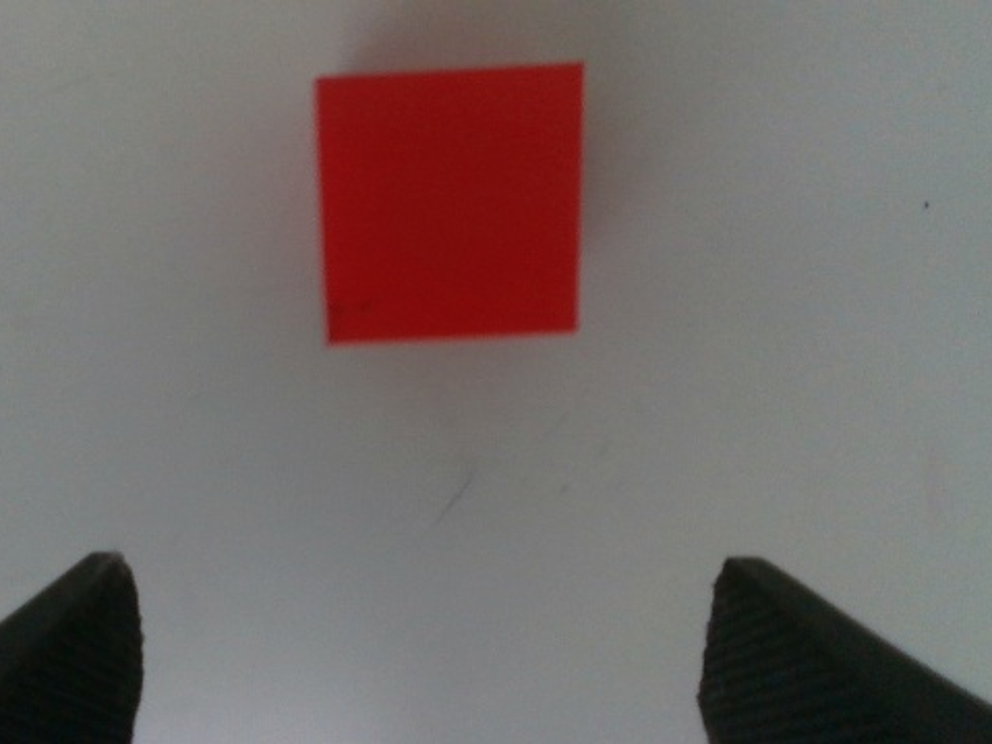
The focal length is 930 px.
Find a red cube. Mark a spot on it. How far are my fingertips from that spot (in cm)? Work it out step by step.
Where the fingertips would meet: pixel (417, 630), depth: about 11.9 cm
Red cube: pixel (450, 199), depth: about 17.2 cm
Ahead = object depth - fingertip depth = 17.2 - 11.9 = 5.3 cm
Right of the fingertips: about 0.9 cm
Down from the fingertips: about -6.5 cm
Straight-line distance = sqrt(ahead^2 + right^2 + down^2) = sqrt(5.3^2 + 0.9^2 + (-6.5)^2) = 8.4 cm
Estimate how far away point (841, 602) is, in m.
0.240
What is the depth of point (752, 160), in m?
0.218
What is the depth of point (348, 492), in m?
0.237
